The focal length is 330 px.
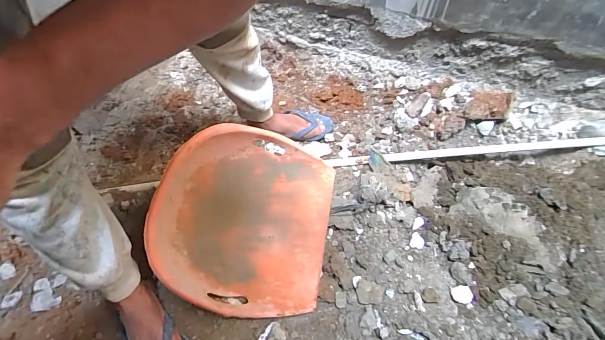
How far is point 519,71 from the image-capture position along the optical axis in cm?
111.9

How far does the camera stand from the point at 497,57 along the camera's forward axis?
1.085 m

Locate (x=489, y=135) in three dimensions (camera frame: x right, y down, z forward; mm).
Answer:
(588, -110, 1035)

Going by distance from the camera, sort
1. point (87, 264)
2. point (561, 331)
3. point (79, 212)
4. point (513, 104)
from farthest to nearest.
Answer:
point (513, 104) > point (561, 331) > point (87, 264) > point (79, 212)

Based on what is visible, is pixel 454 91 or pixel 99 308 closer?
pixel 99 308

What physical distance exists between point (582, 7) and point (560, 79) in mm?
234

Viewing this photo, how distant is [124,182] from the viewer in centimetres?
98.3

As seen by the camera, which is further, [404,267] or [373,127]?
[373,127]

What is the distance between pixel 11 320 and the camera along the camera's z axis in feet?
2.448

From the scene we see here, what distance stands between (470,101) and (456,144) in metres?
0.153

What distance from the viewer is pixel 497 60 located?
3.587 feet

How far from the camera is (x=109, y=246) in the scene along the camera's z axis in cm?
59.6

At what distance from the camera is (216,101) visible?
1.187m

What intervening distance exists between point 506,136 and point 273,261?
0.839 meters

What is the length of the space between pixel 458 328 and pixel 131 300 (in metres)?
0.673

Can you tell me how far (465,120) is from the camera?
1.011 metres

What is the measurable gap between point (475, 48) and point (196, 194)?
99.4 cm

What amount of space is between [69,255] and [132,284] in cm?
14.8

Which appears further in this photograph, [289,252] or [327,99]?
[327,99]

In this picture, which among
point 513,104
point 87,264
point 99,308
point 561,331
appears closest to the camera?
point 87,264

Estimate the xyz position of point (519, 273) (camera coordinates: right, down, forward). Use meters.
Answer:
(0.486, 0.232, 0.736)

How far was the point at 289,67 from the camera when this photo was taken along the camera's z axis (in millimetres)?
1314

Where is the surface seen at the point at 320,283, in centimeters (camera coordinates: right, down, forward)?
(4.2, 27.0, 78.1)
